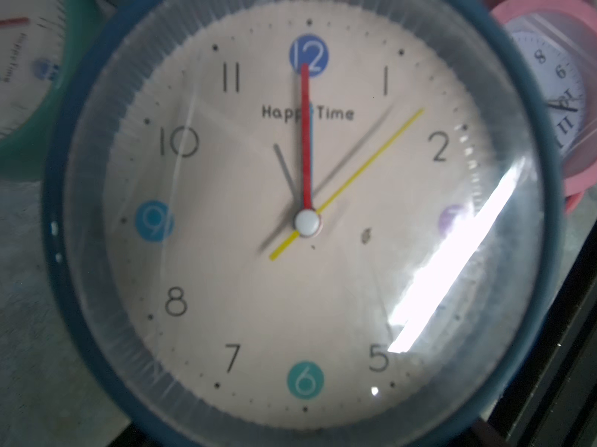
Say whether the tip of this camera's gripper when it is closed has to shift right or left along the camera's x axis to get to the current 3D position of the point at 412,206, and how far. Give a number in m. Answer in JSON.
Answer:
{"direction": "right", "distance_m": 0.030}

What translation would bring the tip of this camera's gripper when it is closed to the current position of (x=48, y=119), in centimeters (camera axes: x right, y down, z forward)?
(-12.3, -10.0, 3.1)

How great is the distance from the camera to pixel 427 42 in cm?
7.0

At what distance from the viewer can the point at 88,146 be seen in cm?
6.5

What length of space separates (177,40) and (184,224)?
45 mm

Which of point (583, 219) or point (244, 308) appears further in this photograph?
point (583, 219)

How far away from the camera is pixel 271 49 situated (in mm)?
70

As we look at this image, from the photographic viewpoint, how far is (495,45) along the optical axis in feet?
0.221

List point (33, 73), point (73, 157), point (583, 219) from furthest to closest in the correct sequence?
point (583, 219) → point (33, 73) → point (73, 157)

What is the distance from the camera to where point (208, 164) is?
70mm

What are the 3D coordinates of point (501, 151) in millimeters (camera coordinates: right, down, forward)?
(58, -19, 70)

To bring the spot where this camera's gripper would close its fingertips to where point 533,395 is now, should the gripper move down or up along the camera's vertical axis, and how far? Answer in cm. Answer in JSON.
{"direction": "down", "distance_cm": 6.1}

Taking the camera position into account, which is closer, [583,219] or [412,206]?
[412,206]

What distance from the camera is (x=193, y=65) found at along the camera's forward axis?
0.068 meters

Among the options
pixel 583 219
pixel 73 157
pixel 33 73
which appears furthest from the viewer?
pixel 583 219

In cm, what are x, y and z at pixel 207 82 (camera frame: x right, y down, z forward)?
(-2.5, -3.6, 6.9)

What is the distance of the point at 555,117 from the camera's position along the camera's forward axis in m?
0.142

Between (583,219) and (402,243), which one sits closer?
(402,243)

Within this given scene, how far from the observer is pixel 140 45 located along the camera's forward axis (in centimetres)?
6.4

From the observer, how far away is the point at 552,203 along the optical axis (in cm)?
6.8

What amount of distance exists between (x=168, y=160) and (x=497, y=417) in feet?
0.824

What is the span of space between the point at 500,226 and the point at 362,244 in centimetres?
3.9

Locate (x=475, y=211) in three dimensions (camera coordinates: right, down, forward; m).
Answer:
(0.050, -0.003, 0.070)

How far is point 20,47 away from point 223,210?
152 millimetres

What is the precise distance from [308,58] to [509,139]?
0.200 feet

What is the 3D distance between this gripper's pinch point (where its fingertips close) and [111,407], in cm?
14.4

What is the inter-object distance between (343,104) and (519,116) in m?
0.050
